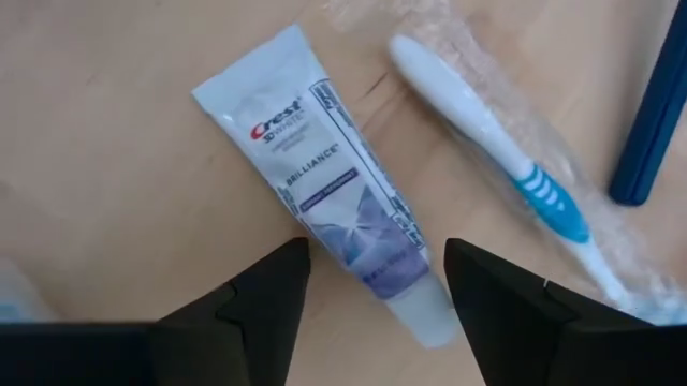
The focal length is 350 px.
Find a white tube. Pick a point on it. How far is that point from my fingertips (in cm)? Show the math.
Where the fingertips would meet: pixel (378, 256), depth ≈ 11.0 cm
White tube: pixel (271, 101), depth ≈ 9.6 cm
Forward = object depth - fingertip depth = 9.6 - 11.0 = -1.4 cm
Right of the fingertips ≈ -3.1 cm
Down from the fingertips ≈ -4.5 cm
Straight-line distance = √(forward² + right² + down²) = √((-1.4)² + (-3.1)² + (-4.5)²) = 5.6 cm
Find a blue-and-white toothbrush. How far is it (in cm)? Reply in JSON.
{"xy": [437, 82], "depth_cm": 10.7}
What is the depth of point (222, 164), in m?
0.100
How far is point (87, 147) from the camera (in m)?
0.093
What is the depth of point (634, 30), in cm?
12.4
